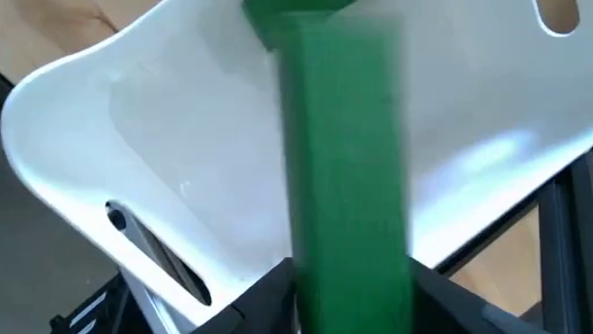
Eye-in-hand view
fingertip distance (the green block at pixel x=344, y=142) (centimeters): 4.6
